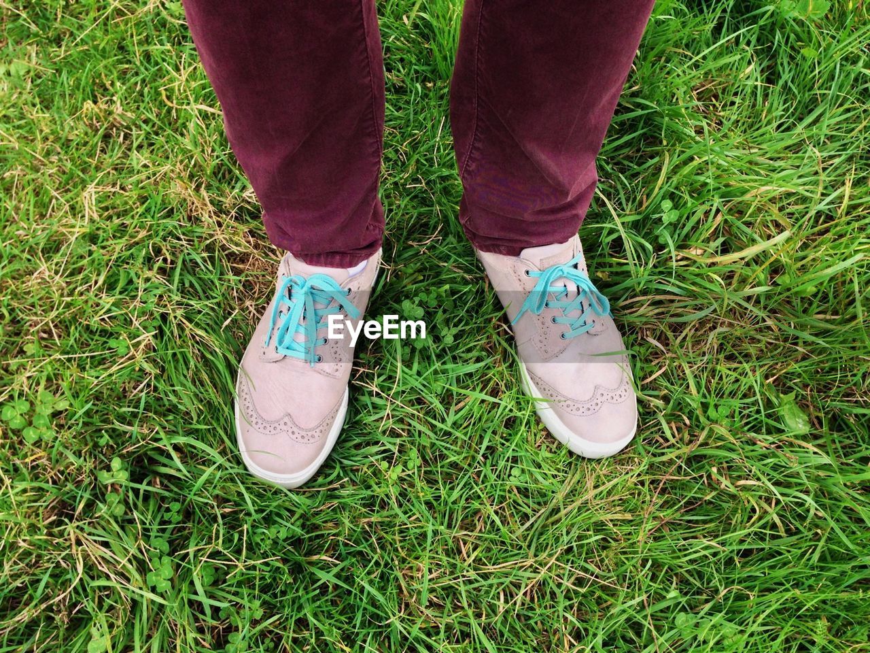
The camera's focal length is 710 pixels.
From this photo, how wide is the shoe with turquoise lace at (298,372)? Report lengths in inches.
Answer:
3.9 inches
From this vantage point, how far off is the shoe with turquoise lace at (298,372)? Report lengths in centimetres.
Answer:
65.3 centimetres
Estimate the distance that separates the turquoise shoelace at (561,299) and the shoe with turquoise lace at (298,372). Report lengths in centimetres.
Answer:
25.5 centimetres
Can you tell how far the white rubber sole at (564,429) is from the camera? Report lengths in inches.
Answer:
26.6 inches
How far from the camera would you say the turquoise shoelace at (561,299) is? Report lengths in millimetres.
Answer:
670 millimetres
